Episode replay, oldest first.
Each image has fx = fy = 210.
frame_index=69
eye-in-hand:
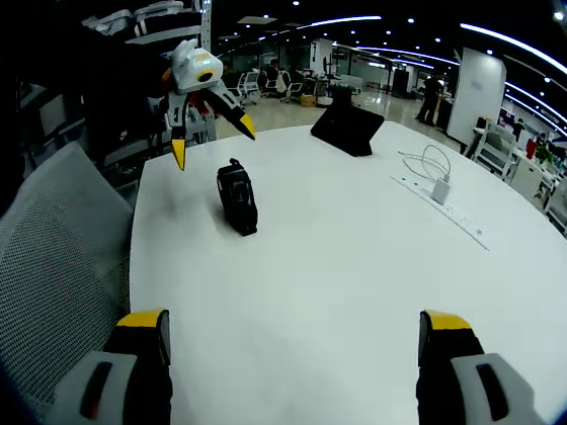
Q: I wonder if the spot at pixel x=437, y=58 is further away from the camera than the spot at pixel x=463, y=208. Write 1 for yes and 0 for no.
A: 1
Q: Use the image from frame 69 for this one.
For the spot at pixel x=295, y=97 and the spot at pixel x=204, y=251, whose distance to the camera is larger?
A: Of the spot at pixel x=295, y=97 and the spot at pixel x=204, y=251, the one farther from the camera is the spot at pixel x=295, y=97.
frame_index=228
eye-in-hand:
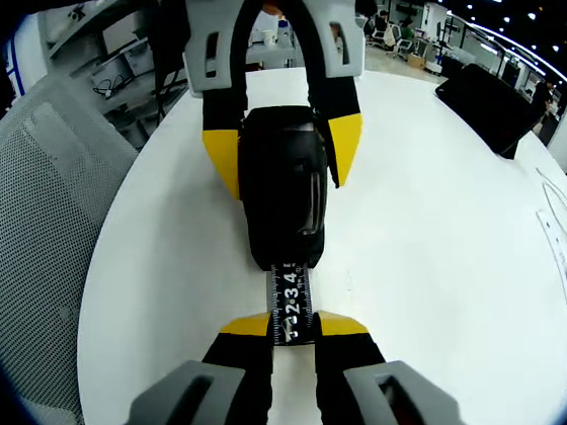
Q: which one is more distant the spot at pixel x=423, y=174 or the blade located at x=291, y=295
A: Ranking the spot at pixel x=423, y=174 and the blade located at x=291, y=295 by depth, the farther comes out as the spot at pixel x=423, y=174.
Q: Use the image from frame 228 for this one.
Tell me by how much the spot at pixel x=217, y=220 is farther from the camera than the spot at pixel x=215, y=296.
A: The spot at pixel x=217, y=220 sits deeper in the scene than the spot at pixel x=215, y=296, by 38 mm.
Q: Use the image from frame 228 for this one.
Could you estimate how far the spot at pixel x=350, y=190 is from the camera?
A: The picture puts the spot at pixel x=350, y=190 at a depth of 181 mm.
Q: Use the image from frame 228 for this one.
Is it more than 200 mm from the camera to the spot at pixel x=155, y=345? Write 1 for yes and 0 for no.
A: 0
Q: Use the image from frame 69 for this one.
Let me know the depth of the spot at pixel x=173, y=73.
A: In camera coordinates, the spot at pixel x=173, y=73 has a depth of 241 mm.
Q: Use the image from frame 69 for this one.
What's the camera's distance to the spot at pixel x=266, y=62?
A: Along the camera's viewing axis, the spot at pixel x=266, y=62 is 5246 mm out.
